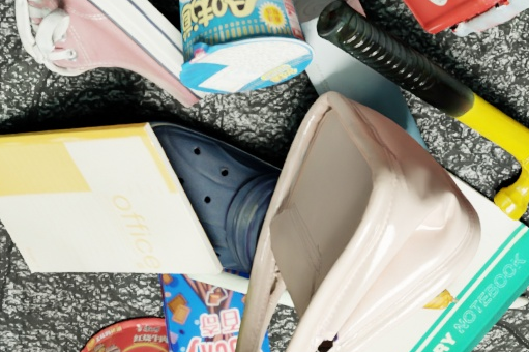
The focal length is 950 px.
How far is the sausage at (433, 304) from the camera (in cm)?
86.6
